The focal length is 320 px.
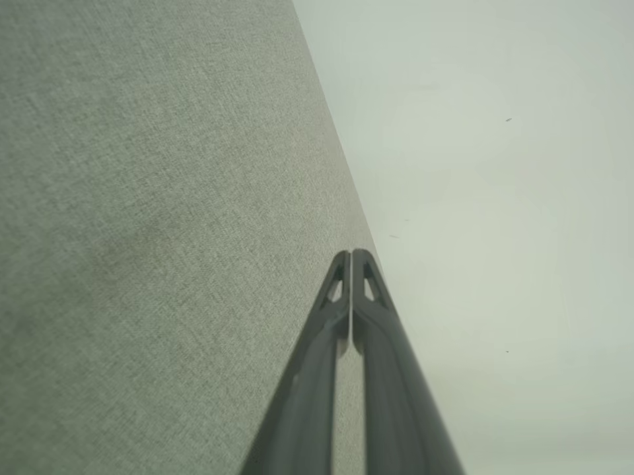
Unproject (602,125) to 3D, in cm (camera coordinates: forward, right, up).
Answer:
(39.4, 38.4, 15.4)

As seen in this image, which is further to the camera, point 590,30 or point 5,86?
point 590,30

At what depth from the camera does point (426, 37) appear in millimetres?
423

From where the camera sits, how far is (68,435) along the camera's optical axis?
0.411 ft

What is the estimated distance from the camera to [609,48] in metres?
0.365

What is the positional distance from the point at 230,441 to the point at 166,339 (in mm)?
76

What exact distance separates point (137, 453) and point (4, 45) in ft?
0.588

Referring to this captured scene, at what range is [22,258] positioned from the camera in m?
0.126

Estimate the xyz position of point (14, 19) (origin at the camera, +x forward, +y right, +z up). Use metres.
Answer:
(0.138, -0.126, 0.091)

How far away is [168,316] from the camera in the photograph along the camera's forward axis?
6.51 inches

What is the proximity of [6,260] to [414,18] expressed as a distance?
0.489 meters

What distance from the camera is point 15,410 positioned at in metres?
0.115

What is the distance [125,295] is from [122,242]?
0.025 metres

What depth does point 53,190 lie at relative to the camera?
0.449ft

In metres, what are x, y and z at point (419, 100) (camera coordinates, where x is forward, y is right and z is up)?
(0.453, 0.145, 0.196)

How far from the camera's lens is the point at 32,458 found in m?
0.115

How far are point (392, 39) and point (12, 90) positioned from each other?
0.433 m

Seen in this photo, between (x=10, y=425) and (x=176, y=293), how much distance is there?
0.255 feet

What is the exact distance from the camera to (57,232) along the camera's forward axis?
0.446 feet
